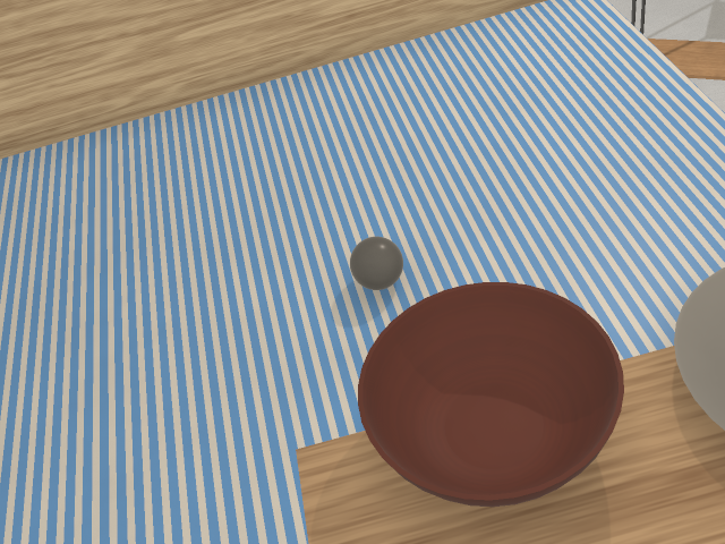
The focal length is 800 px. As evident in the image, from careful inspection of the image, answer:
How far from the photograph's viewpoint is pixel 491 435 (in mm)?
492

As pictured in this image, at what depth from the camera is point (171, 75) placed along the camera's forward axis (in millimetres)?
814

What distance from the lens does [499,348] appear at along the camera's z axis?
20.64 inches

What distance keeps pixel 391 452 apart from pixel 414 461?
1.9 cm

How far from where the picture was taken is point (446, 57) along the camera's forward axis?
0.810m

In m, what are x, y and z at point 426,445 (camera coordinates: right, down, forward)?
(0.039, 0.107, 0.492)

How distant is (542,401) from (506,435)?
0.033 metres

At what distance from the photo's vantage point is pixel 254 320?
1.990 ft

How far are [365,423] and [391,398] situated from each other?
45mm

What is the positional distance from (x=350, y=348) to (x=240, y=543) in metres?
0.153

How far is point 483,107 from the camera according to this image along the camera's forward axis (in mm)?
739

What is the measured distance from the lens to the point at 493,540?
1.477ft

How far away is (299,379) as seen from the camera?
0.559m

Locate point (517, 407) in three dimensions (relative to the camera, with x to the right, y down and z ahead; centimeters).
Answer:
(9.8, 8.6, 50.3)

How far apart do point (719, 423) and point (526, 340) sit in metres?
0.126

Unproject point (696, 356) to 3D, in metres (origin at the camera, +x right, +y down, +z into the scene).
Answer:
(0.207, 0.052, 0.488)

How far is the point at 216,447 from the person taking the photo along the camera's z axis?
0.533 m
